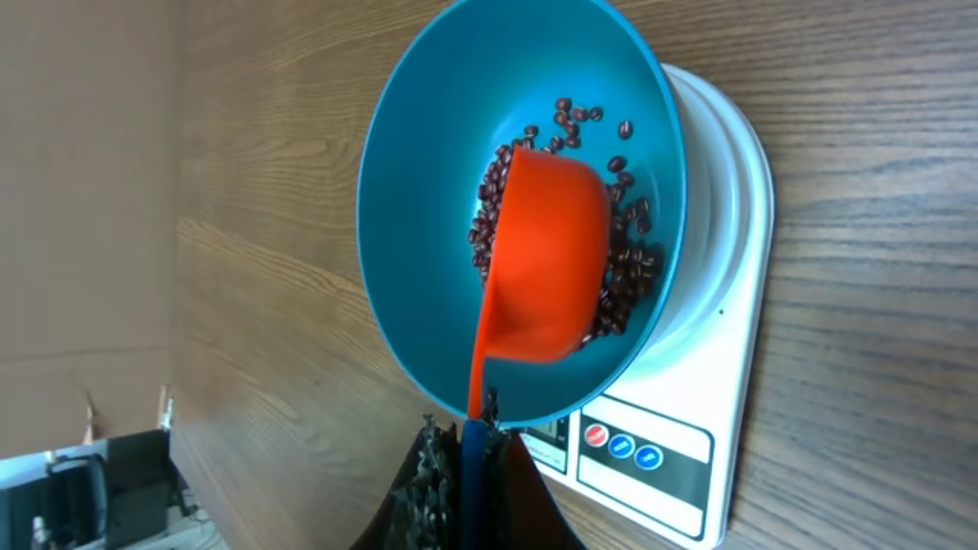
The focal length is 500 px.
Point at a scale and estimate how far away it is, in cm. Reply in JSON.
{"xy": [639, 449], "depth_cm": 23.7}
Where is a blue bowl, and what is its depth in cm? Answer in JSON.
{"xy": [508, 54], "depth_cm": 22.1}
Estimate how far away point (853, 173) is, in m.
0.19
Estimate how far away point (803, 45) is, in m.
0.20
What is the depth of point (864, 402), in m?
0.19
